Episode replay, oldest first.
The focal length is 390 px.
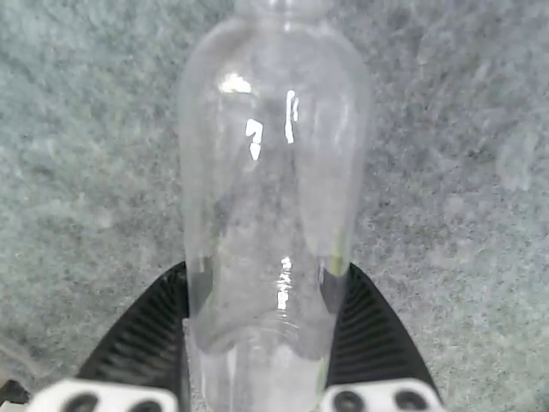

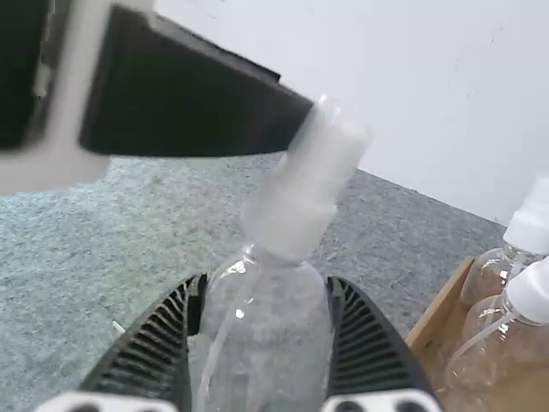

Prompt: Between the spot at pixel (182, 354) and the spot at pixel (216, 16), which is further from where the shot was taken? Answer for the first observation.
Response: It's the spot at pixel (216, 16).

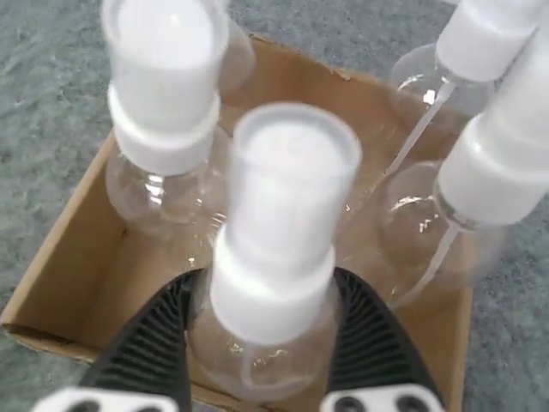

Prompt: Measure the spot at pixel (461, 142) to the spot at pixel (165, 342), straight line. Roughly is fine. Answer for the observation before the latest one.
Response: About 559 millimeters.

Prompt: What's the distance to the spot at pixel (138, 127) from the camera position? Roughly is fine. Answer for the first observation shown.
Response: The depth is 136 millimeters.

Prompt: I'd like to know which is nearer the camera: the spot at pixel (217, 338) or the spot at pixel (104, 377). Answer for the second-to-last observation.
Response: The spot at pixel (104, 377), by the look of it.

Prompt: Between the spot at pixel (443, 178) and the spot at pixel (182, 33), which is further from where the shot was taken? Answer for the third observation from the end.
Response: Farther: the spot at pixel (443, 178)

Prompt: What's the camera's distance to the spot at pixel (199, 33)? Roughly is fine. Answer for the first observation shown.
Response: It's roughly 127 millimeters from the lens.

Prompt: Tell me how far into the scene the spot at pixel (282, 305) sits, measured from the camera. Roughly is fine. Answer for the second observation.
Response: Roughly 112 millimeters.

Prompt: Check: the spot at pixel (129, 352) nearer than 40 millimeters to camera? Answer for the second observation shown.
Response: nope

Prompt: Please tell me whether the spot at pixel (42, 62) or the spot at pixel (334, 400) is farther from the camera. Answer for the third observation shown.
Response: The spot at pixel (42, 62) is farther.

